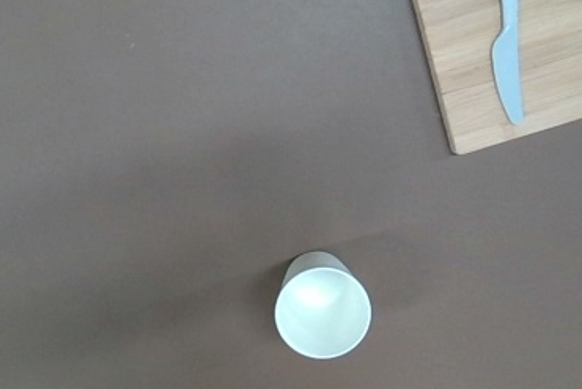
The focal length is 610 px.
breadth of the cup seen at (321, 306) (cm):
8.3
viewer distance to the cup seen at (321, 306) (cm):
54.6
